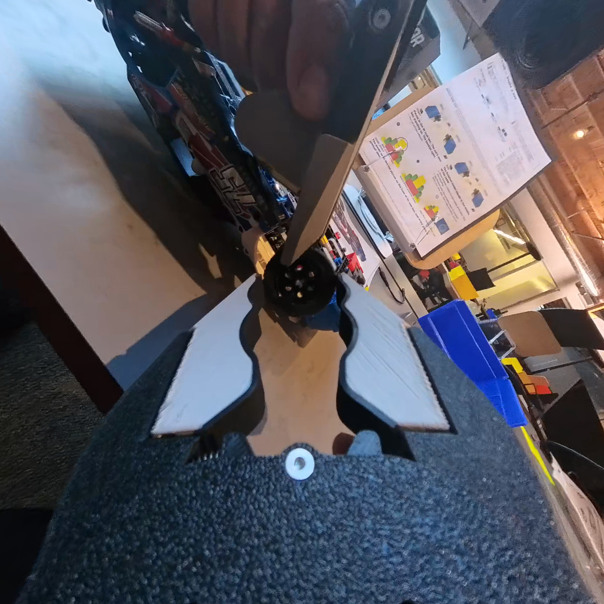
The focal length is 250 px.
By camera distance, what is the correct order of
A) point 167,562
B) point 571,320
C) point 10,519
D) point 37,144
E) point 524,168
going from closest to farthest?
point 167,562 → point 37,144 → point 10,519 → point 524,168 → point 571,320

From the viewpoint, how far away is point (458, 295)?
5.765ft

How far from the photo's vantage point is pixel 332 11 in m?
0.097

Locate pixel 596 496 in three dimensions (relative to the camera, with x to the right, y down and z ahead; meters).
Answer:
(0.690, 0.457, 0.595)

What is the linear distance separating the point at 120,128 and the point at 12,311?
66.5 cm

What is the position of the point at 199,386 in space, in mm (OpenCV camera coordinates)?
(-29, 24, 72)

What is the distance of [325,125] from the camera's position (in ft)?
0.342

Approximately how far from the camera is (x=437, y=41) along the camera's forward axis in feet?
1.278

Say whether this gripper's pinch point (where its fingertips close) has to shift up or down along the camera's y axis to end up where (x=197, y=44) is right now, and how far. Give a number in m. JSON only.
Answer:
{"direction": "up", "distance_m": 0.127}

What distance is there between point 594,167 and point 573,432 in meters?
5.953

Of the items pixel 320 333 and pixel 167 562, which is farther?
pixel 320 333

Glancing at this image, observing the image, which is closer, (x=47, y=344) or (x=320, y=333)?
(x=320, y=333)

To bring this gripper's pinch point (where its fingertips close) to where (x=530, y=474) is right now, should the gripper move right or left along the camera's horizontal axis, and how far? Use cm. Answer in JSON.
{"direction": "right", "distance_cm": 4.9}

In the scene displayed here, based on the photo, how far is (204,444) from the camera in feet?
0.201

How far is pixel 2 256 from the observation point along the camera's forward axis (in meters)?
0.104

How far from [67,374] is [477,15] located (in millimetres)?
882

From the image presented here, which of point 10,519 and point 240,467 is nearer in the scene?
point 240,467

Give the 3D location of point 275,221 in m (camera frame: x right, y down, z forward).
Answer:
(-0.017, -0.052, 0.163)

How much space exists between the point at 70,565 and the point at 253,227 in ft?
0.526

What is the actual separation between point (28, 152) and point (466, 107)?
736 millimetres

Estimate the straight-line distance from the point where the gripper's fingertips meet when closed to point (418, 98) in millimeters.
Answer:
607

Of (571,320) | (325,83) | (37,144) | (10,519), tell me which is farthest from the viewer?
(571,320)

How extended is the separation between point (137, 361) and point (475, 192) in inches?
27.44

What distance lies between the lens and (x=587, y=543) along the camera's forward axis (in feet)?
1.213

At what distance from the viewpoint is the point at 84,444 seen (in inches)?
22.98

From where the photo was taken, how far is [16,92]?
130 mm

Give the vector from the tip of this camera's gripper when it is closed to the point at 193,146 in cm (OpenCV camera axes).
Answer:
(-6.9, -8.5, 0.9)
